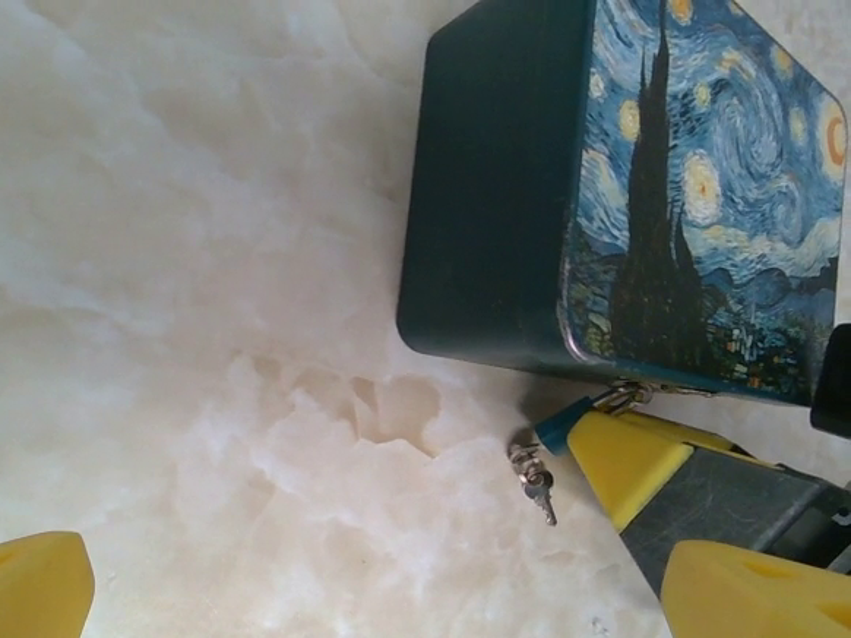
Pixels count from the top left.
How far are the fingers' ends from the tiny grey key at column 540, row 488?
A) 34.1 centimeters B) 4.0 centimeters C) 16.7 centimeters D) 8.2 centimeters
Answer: C
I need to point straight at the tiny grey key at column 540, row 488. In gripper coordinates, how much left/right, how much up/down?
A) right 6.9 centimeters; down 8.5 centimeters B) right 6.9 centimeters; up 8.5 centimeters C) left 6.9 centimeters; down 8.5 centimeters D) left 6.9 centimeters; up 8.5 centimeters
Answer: A
